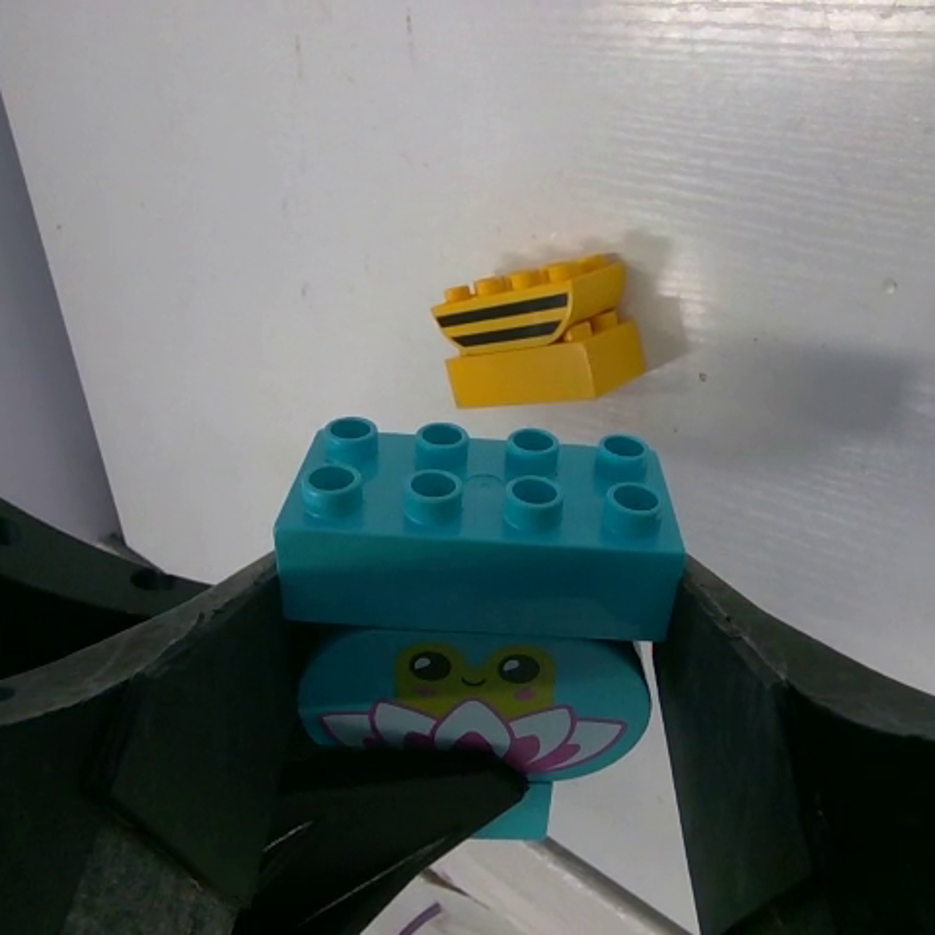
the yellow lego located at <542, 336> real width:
4 cm
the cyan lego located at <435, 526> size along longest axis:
6 cm
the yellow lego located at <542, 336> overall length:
6 cm
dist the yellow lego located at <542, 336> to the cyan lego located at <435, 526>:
14 cm
